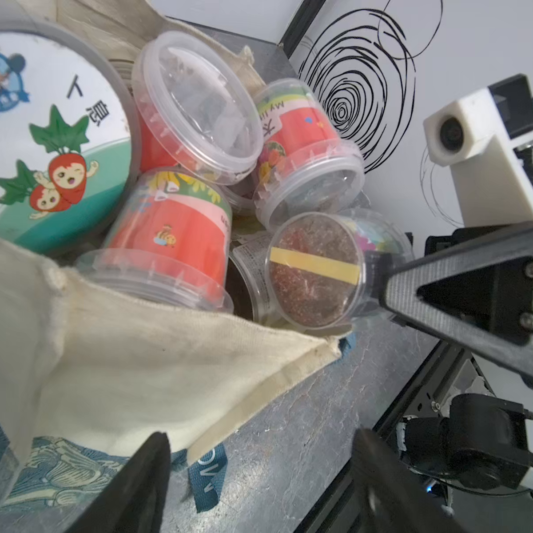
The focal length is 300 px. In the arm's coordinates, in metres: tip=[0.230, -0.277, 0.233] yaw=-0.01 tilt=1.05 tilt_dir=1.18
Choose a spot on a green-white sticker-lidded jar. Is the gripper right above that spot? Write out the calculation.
Green-white sticker-lidded jar: pixel (2, 130)
Spot straight below the gripper: (119, 434)
Offset right in the picture ≈ -0.092 m
Offset up in the picture ≈ 0.085 m
Picture right, in the arm's axes = (cos(yaw), sin(yaw)) = (cos(-0.01), sin(-0.01)) = (1.000, -0.010)
Picture up, in the arm's axes = (-sin(yaw), cos(yaw)) = (0.010, 1.000)
Move = offset right × picture right + offset up × picture up = -0.092 × (1.000, -0.010) + 0.085 × (0.010, 1.000) = (-0.091, 0.086) m
Goal = tip + move = (0.230, -0.277) + (-0.091, 0.086) = (0.139, -0.191) m
Distance to move = √((-0.091)² + 0.086²) = 0.125 m
Lined up (within 0.02 m)? 0.125 ≥ 0.02, so no
